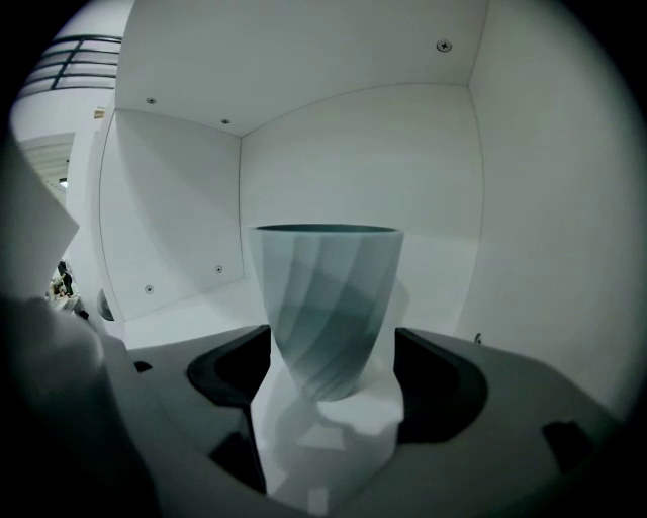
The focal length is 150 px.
<question>Depth estimate for the spot at <229, 189>, please. Answer in inches. Leave out the unit.</question>
<answer>9.7</answer>
<question>Compare the depth of the spot at <296, 163> and the spot at <443, 295>; which is closer to the camera?</question>
<answer>spot at <443, 295></answer>
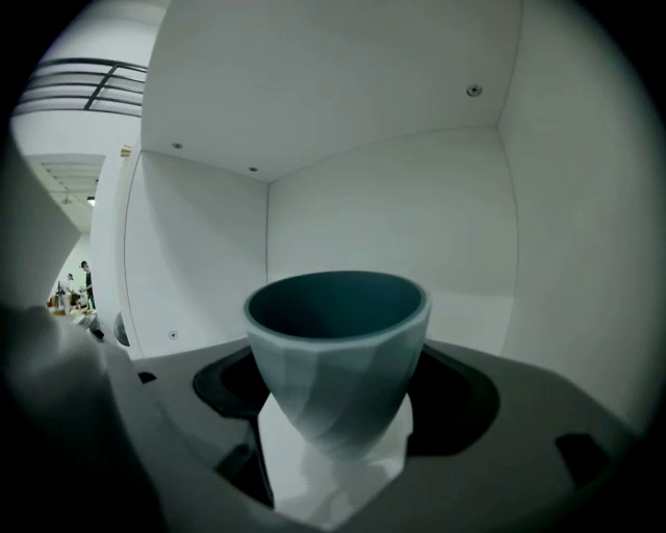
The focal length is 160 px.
<question>Depth estimate for the spot at <447, 265>, please. Answer in inches. Leave out the unit.</question>
<answer>5.5</answer>
<question>Compare the depth of the spot at <298, 233> and the spot at <302, 145>; which is closer to the camera?</question>
<answer>spot at <302, 145></answer>
